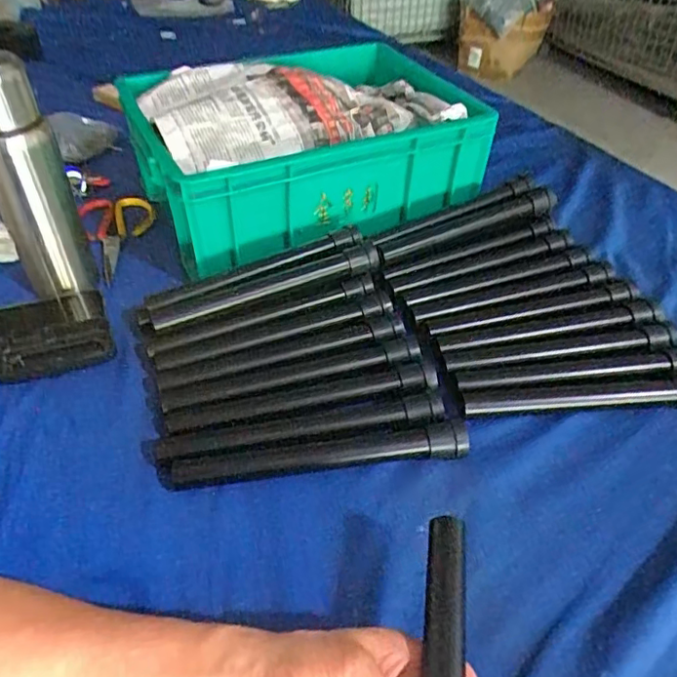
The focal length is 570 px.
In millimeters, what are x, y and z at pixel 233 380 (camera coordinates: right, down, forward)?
(-98, 40, 529)

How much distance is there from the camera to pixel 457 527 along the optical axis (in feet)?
1.22

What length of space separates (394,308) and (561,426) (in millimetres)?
202

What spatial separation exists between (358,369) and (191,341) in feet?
0.55

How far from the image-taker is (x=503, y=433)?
20.04 inches

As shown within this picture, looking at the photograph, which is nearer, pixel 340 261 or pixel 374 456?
pixel 374 456

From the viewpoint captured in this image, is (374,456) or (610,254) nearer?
(374,456)

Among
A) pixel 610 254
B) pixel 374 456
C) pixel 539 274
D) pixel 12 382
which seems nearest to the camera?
pixel 374 456

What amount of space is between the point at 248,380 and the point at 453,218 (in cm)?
32.8

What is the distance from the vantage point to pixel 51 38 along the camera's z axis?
100.1 cm

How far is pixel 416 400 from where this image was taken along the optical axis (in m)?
0.51

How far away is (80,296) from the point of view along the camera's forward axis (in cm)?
61.3

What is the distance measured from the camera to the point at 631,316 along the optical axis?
595mm

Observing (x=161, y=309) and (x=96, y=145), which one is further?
(x=96, y=145)

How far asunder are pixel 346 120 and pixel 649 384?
44.1 cm

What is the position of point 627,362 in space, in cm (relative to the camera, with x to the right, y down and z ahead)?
(28.3, 2.3, 55.3)

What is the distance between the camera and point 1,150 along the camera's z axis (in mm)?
497

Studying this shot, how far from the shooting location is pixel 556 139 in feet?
3.02

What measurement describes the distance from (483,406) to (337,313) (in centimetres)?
17.8

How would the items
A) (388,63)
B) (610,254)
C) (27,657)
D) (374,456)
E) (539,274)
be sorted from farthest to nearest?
(388,63), (610,254), (539,274), (374,456), (27,657)

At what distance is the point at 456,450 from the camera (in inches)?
18.77

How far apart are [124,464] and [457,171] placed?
51.4cm

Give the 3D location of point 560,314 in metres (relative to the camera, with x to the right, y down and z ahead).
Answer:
(0.235, -0.025, 0.599)
